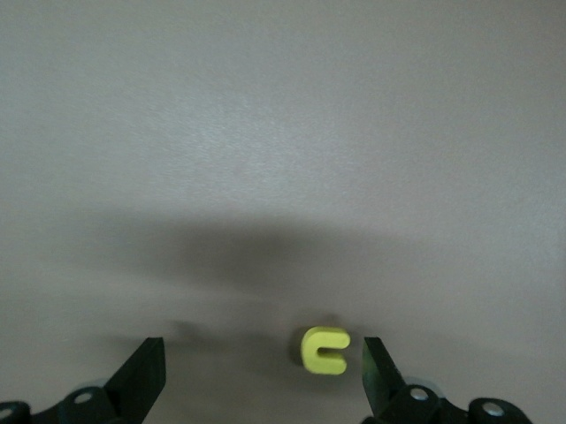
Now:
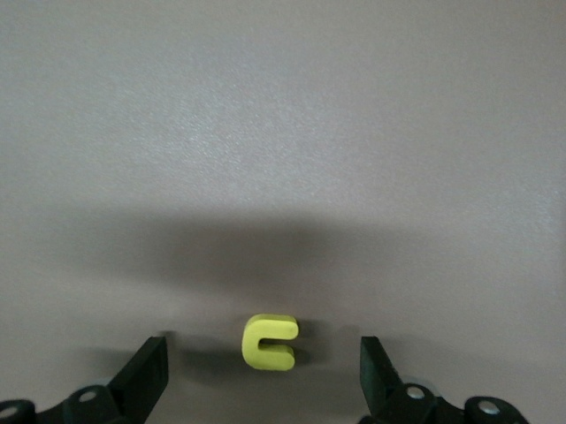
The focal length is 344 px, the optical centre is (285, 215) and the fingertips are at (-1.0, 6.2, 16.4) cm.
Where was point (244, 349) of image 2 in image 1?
[304, 356]
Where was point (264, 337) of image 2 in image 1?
[322, 347]
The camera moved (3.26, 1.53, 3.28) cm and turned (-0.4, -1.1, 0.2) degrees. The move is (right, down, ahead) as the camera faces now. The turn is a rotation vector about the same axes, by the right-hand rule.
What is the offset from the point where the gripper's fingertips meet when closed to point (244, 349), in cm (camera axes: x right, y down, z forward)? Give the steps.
In image 1: (304, 356)
Lens distortion: small
Without the rotation = (304, 356) rotated by (0.4, 1.1, -0.2) degrees = (311, 353)
Parallax in x = 311 - 244 = 67 px
Pixels from centre = 311 - 285 = 26 px
Depth = (focal length * move right - pixels from centre * move ahead) / parallax = (344 * 3.26 - 26 * 3.28) / 67 = (1121.44 - 85.28) / 67 = 1036.16 / 67 = 15.5 cm
Right of the camera = (x - centre x) * depth / focal length = (244 - 285) * 15.5 / 344 = -1.8 cm
Down from the camera = (y - centre y) * depth / focal length = (349 - 215) * 15.5 / 344 = 6.0 cm
From the fingertips = (right, down, depth) - fingertips = (-1.8, 6.0, 15.5) - (-1.0, 6.2, 16.4) = (-0.8, -0.2, -0.9) cm
Would closing now pinch that exact spot? yes
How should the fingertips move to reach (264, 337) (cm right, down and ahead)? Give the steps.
In image 1: (322, 347)
Lens distortion: small
Without the rotation = (322, 347) rotated by (0.4, 1.1, -0.2) degrees = (329, 344)
Parallax in x = 329 - 264 = 65 px
Pixels from centre = 329 - 285 = 44 px
Depth = (focal length * move right - pixels from centre * move ahead) / parallax = (344 * 3.26 - 44 * 3.28) / 65 = (1121.44 - 144.32) / 65 = 977.12 / 65 = 15.0 cm
Right of the camera = (x - centre x) * depth / focal length = (264 - 285) * 15.0 / 344 = -0.9 cm
Down from the camera = (y - centre y) * depth / focal length = (337 - 215) * 15.0 / 344 = 5.3 cm
From the fingertips = (right, down, depth) - fingertips = (-0.9, 5.3, 15.0) - (-1.0, 6.2, 16.4) = (0.1, -0.9, -1.4) cm
Would closing now pinch that exact spot? yes
